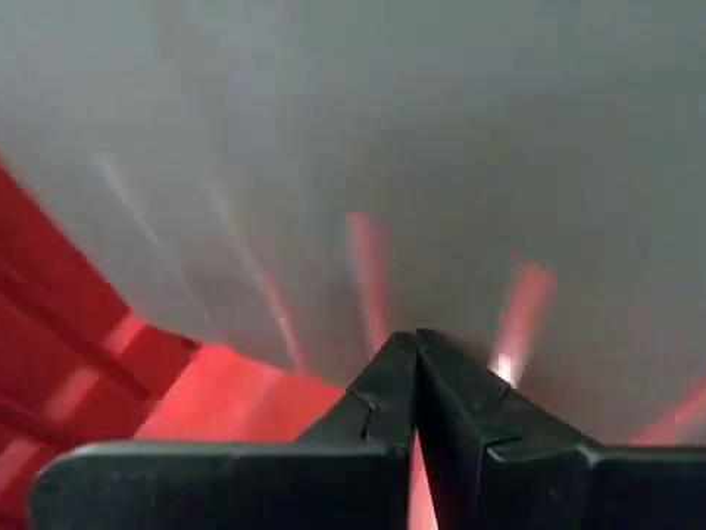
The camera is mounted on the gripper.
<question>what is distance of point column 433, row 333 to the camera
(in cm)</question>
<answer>10.5 cm</answer>
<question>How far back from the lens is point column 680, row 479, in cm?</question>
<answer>3.4 cm</answer>
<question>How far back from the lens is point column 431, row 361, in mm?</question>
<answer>84 mm</answer>
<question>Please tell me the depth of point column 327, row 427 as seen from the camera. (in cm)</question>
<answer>6.2 cm</answer>
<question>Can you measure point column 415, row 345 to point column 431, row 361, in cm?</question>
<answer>1.0 cm</answer>
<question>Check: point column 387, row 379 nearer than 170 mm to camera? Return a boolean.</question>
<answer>True</answer>
